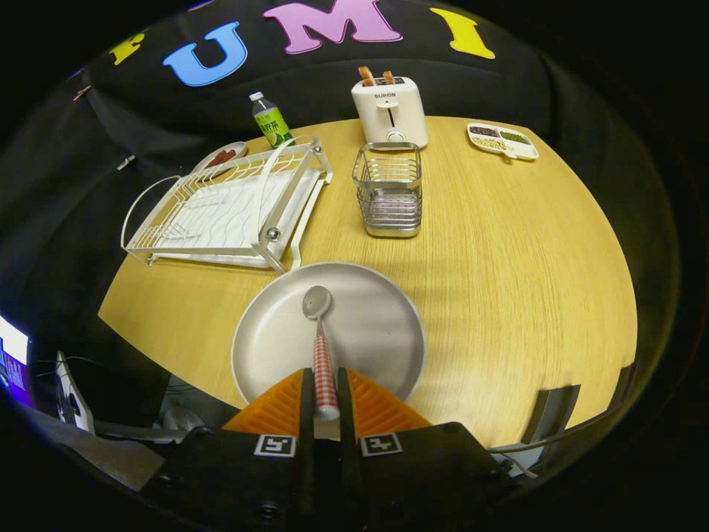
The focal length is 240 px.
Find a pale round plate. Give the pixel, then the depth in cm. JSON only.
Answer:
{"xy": [365, 340], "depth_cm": 21.4}

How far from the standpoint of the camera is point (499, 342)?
18.7 centimetres

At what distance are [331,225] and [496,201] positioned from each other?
0.244 m

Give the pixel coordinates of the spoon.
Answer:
(321, 347)

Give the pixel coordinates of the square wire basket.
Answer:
[389, 191]

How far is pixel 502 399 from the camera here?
0.502ft

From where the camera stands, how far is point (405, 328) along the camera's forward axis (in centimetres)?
20.6

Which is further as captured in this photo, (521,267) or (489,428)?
(521,267)

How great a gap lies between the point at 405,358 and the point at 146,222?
575 millimetres

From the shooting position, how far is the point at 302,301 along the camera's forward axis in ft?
0.808

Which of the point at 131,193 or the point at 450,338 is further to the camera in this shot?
the point at 131,193

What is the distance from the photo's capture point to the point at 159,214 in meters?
0.522

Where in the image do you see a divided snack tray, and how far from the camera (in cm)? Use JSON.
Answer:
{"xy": [502, 140], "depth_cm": 36.3}

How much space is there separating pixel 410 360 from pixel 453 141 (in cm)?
48.0

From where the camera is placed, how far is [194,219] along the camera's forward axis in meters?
0.436

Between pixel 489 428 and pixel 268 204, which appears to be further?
pixel 268 204

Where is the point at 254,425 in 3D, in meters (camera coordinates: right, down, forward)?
(-0.038, 0.073, 0.071)

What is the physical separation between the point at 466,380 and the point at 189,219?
1.936 feet

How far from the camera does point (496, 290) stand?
8.65 inches

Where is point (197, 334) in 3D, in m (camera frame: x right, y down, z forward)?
(-0.212, 0.106, 0.267)

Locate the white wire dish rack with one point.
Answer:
(225, 210)

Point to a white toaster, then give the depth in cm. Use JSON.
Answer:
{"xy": [388, 110], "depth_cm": 32.6}

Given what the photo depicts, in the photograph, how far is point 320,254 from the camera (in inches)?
11.73
